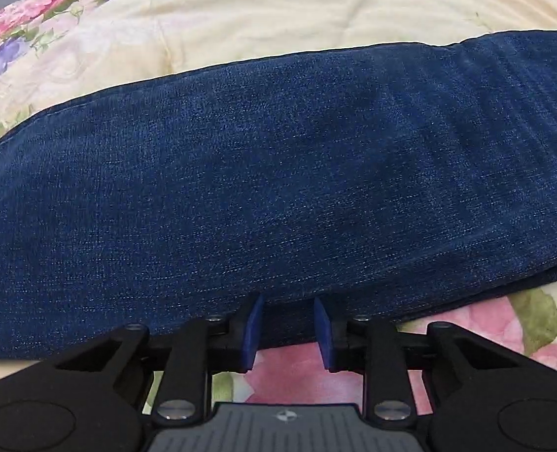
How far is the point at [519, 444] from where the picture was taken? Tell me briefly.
4.5 centimeters from the camera.
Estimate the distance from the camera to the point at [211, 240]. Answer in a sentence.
I'd say 17.8 centimeters.
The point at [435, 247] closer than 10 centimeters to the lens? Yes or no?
No
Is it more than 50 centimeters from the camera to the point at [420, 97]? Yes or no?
No
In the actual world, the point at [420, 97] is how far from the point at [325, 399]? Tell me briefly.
roughly 18.3 centimeters
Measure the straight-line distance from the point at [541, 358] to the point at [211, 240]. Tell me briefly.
About 17.0 centimeters.
